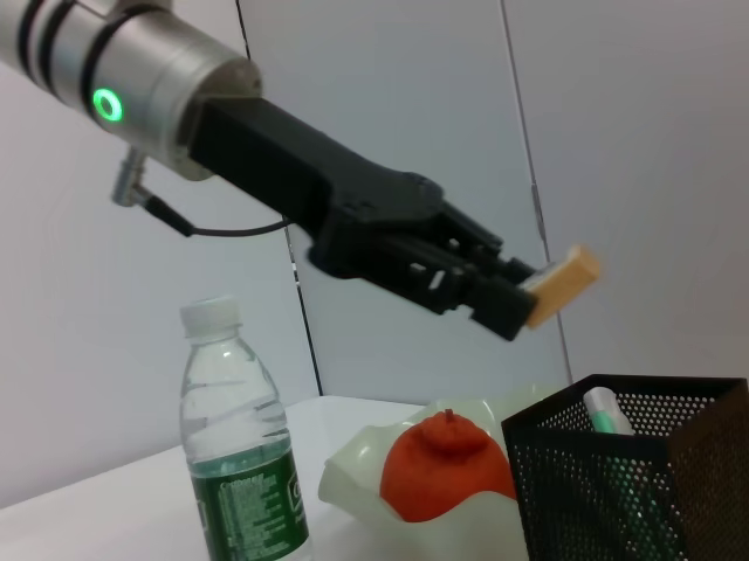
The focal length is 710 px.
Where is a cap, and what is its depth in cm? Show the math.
Pixel: (212, 316)
Edge pixels: (183, 322), (239, 311)
Size in the image = sqrt((239 - 183)^2 + (322 - 311)^2) = 57 px
Actual size ≈ 3.2 cm
Depth = focal length * actual size / size in the image = 710 * 3.2 / 57 = 39.9 cm
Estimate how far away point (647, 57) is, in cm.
51.4
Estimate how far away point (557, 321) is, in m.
0.62
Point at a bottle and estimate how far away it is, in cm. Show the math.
Pixel: (232, 415)
Edge pixels: (184, 445), (286, 424)
Size in the image = sqrt((286 - 184)^2 + (445 - 424)^2) = 104 px
Actual size ≈ 5.8 cm
Depth = focal length * actual size / size in the image = 710 * 5.8 / 104 = 39.6 cm
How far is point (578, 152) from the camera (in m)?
0.57
